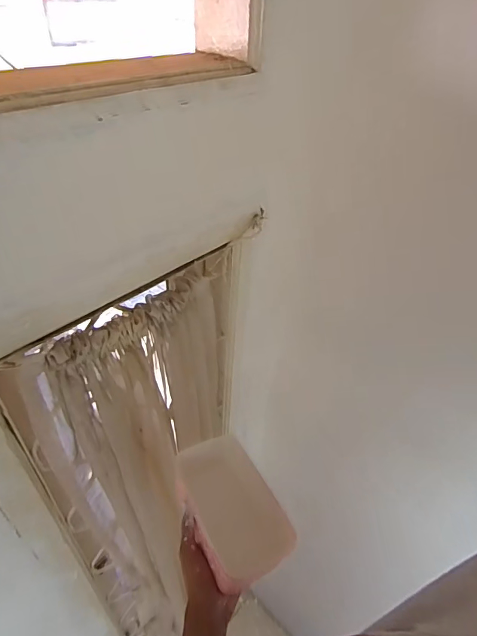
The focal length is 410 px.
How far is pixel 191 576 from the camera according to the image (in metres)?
0.529

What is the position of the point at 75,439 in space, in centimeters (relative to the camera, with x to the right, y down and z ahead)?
(-21.6, 16.0, 53.5)

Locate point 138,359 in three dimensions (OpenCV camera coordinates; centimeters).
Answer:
(-13.3, 5.5, 54.0)

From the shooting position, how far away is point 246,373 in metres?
1.052

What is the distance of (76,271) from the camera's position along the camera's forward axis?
0.420 meters

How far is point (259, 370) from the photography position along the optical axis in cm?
102.7

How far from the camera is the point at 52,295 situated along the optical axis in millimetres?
417

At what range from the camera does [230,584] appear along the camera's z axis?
52.5 centimetres

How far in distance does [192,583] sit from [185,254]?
0.432 metres

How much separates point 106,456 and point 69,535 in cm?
22.2

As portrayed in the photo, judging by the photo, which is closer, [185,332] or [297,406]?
[185,332]

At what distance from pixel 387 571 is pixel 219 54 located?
1.017 metres

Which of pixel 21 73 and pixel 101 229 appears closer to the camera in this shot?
pixel 21 73

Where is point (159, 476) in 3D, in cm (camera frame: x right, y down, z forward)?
(-13.8, 27.6, 70.6)

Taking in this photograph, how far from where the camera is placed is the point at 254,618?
77.19 inches

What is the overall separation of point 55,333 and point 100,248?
10.8 cm

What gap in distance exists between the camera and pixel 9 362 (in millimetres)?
426

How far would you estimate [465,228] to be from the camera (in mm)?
523

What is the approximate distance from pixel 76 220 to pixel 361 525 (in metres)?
0.905

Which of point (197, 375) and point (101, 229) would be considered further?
point (197, 375)

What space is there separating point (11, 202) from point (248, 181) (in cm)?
34.6

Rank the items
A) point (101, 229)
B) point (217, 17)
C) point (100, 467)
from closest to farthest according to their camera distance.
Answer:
point (101, 229) → point (217, 17) → point (100, 467)

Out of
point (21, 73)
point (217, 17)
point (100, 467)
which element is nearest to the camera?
point (21, 73)
